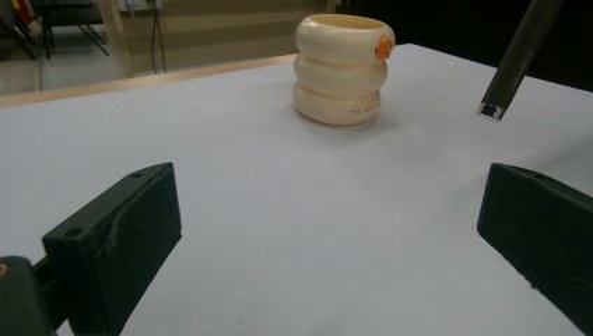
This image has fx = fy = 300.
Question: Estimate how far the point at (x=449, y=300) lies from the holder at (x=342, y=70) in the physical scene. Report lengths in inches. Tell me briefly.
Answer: Close to 8.5 in.

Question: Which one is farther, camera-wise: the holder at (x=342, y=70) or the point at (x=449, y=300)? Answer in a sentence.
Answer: The holder at (x=342, y=70) is more distant.

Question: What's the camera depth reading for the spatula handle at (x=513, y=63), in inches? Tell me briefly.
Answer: Looks like 8.5 in.

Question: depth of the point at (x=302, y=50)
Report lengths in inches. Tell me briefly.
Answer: Estimated at 12.2 in.

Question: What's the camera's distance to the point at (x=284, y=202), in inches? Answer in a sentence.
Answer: That's 9.0 in.

